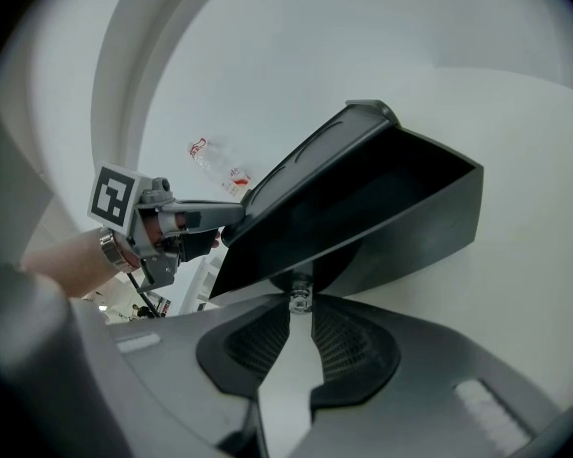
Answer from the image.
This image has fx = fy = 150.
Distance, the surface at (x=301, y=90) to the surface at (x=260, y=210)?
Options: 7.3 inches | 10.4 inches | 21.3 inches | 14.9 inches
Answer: 14.9 inches
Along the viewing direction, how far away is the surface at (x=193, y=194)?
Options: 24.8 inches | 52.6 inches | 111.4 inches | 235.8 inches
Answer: 24.8 inches
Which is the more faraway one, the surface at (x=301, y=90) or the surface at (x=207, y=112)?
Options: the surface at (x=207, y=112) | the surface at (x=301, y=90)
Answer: the surface at (x=207, y=112)
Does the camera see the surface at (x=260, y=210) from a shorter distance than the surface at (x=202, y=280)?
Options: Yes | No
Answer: Yes
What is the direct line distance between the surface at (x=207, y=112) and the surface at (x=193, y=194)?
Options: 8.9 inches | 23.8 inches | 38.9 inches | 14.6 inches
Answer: 14.6 inches
